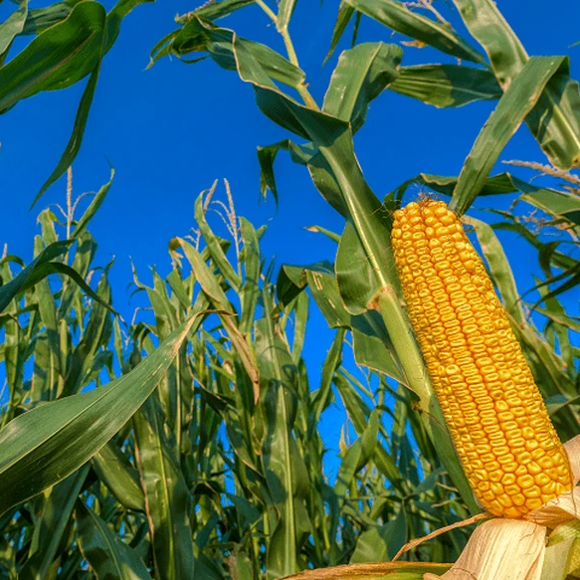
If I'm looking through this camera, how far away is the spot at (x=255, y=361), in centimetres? 83.6 cm
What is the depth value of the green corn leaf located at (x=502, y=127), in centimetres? 61.6 cm
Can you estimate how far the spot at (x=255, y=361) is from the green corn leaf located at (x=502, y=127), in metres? 0.363 m
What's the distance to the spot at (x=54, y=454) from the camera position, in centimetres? 43.2 cm
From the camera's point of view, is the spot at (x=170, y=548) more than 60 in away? no
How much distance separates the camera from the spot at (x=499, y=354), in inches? 18.9 in
